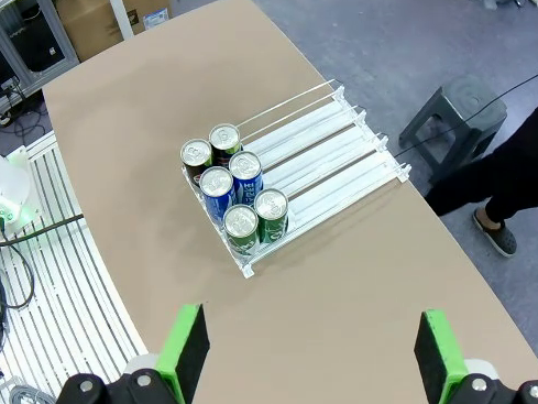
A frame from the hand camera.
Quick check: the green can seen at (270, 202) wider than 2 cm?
yes

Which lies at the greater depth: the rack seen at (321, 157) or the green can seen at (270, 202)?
rack

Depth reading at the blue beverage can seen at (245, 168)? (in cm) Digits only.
61.0

